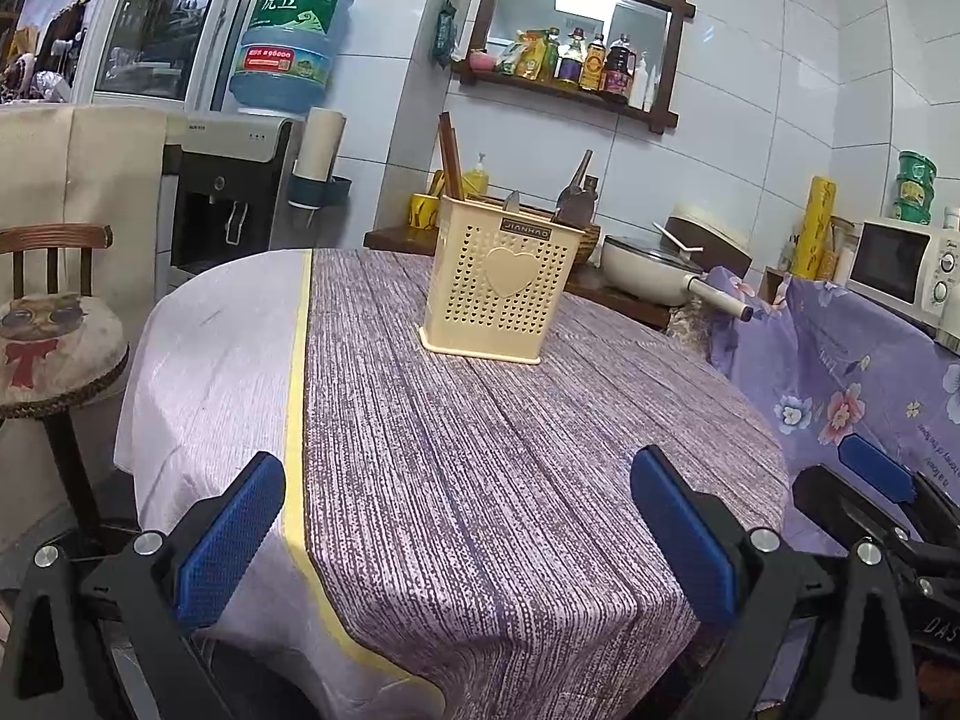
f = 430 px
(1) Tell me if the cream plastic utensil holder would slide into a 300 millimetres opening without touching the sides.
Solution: Yes.
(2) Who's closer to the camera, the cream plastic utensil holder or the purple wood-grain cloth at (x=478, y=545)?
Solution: It's the purple wood-grain cloth.
